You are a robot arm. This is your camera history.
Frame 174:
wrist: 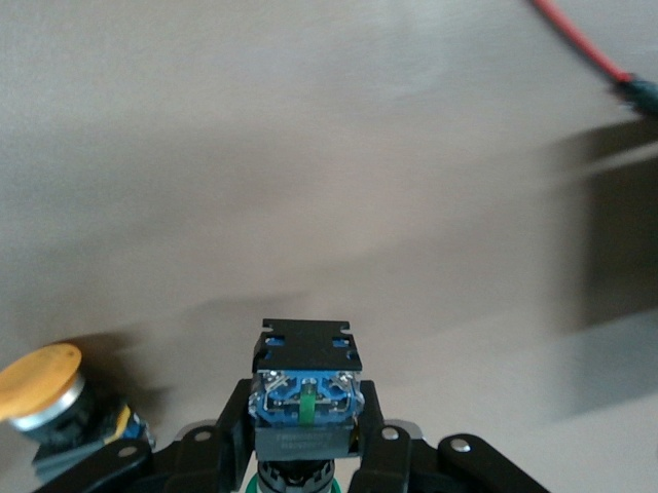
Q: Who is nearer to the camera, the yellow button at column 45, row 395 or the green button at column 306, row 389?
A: the green button
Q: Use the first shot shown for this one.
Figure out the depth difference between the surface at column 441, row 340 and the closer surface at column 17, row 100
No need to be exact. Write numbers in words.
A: eight centimetres
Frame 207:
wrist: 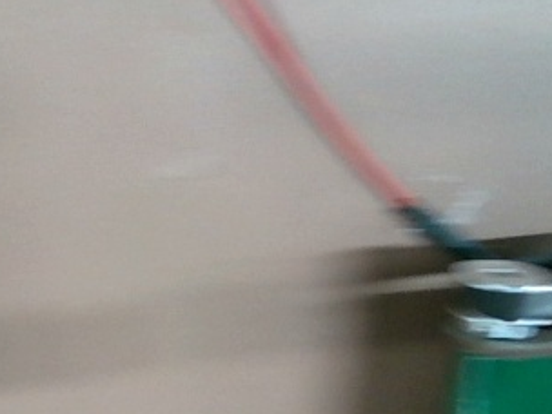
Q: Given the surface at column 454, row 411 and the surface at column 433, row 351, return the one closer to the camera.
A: the surface at column 454, row 411
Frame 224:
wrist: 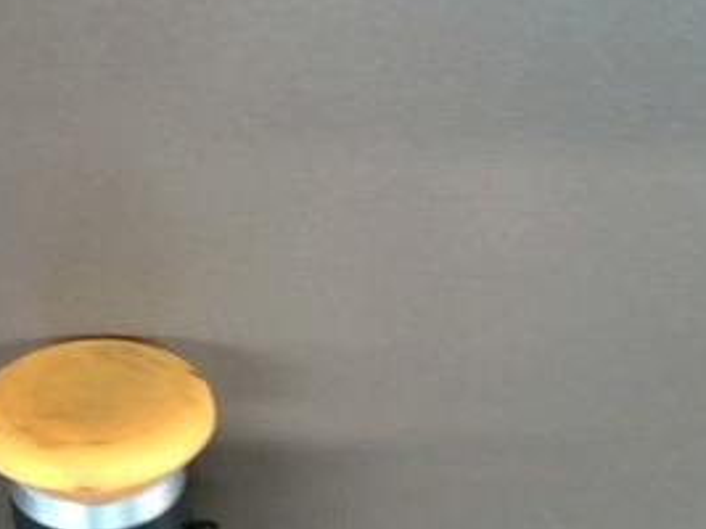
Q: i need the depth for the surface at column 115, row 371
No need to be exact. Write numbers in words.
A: sixteen centimetres
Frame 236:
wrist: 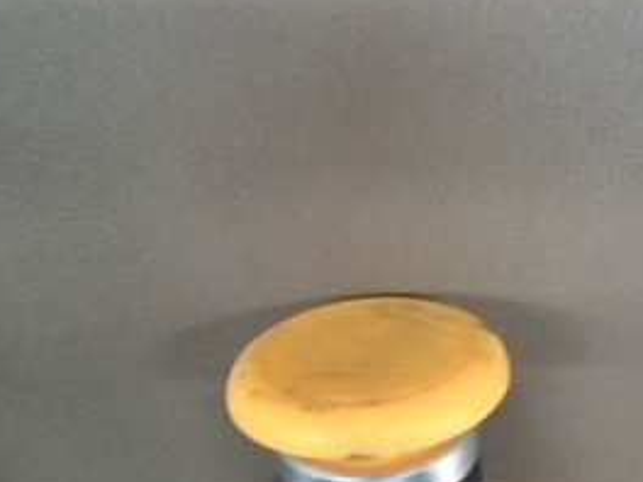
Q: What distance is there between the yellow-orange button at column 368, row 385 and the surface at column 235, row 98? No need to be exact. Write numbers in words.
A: five centimetres
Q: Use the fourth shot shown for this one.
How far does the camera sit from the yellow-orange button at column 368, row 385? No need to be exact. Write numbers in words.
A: twelve centimetres
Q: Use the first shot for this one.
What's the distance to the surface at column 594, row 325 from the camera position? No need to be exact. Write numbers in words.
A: twenty-three centimetres
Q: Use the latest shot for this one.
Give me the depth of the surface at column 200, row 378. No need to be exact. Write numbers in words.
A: fifteen centimetres
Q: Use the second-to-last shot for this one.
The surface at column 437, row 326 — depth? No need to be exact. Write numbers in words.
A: nineteen centimetres
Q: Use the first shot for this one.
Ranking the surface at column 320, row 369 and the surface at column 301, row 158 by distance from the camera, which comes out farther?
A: the surface at column 301, row 158
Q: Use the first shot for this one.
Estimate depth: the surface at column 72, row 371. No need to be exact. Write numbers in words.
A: seventeen centimetres
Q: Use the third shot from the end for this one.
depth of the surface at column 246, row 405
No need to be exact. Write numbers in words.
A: thirty-one centimetres
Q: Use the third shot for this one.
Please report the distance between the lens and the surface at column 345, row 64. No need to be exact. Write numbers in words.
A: seventeen centimetres
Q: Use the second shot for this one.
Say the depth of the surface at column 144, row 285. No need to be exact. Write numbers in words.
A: twenty-eight centimetres
